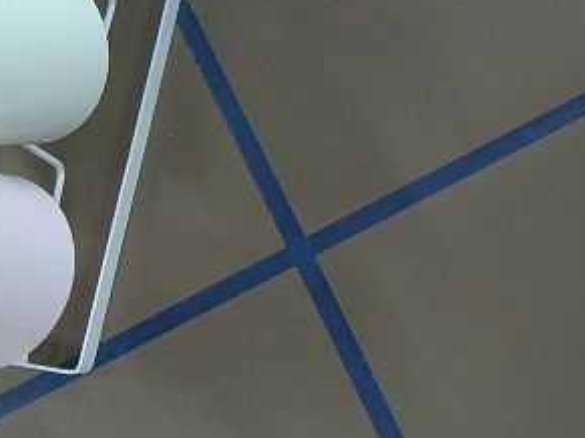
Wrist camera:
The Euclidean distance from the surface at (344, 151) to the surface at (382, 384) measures 0.109 metres.
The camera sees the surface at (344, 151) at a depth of 0.439 metres.
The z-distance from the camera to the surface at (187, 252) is 0.446 metres.
